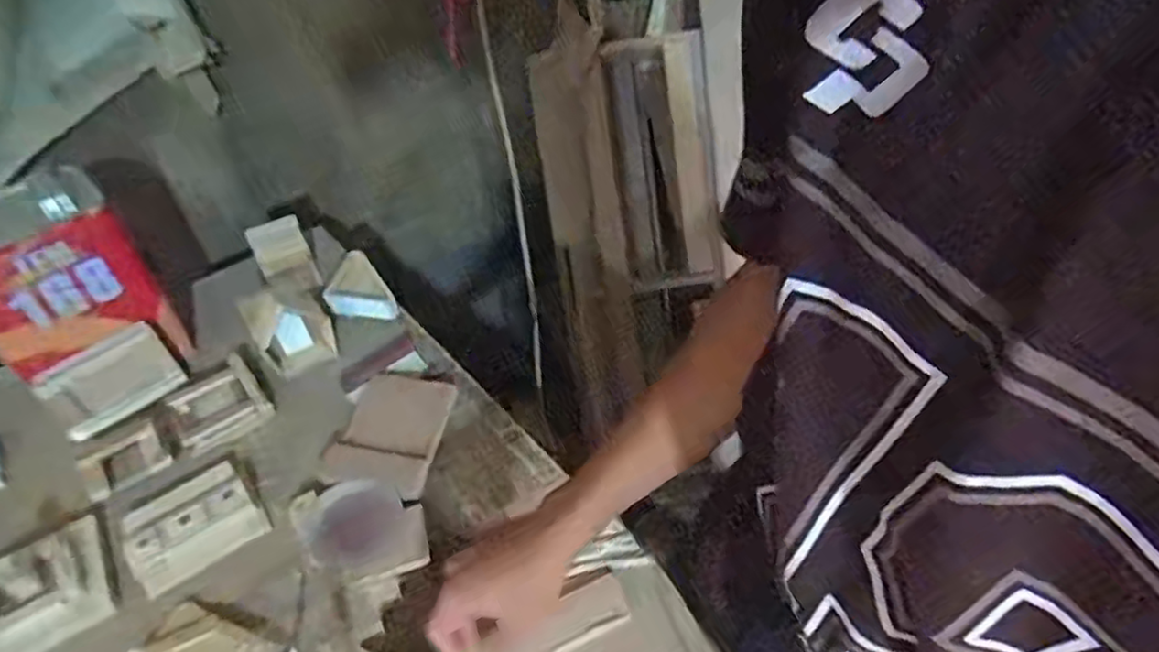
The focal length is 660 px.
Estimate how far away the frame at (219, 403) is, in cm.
76.9
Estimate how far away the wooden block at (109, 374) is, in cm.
77.2
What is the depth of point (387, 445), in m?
0.739
